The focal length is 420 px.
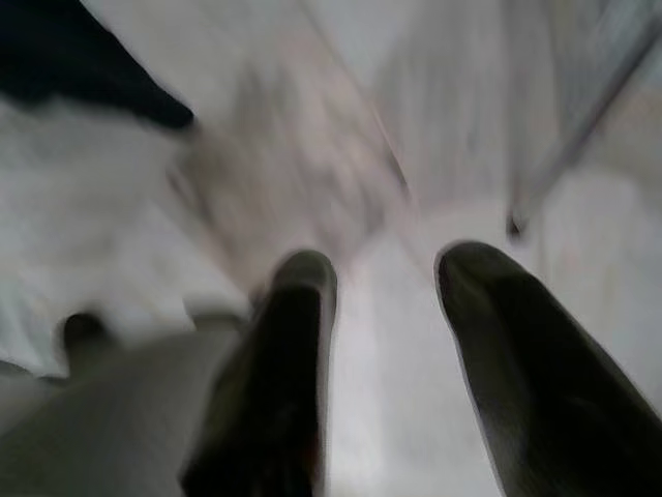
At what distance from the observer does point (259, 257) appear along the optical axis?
0.624 m

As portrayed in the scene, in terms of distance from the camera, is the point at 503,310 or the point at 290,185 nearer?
the point at 503,310

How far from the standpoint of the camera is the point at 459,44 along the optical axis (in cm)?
60.7

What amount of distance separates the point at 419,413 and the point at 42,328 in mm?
586

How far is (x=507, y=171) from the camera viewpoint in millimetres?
620

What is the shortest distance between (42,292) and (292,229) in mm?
385

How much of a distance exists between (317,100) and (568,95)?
0.371 meters

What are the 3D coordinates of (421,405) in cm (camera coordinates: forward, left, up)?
(64.6, -14.0, -24.9)

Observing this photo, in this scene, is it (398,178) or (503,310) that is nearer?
(503,310)

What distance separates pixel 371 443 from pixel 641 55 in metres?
0.592

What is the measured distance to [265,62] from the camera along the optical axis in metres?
0.605

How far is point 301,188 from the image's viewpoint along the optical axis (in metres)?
0.618

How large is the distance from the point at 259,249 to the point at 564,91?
507 mm

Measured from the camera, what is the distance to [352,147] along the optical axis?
2.017 ft

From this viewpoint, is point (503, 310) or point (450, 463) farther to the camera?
point (450, 463)

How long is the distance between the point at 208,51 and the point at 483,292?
2.078ft

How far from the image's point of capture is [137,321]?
2.060ft

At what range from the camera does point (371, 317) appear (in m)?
0.633

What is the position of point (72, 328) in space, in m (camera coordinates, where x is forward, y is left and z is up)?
(0.593, 0.367, -0.120)

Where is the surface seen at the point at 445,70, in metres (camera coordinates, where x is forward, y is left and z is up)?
(0.609, -0.167, 0.253)

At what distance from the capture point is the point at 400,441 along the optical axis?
650 millimetres
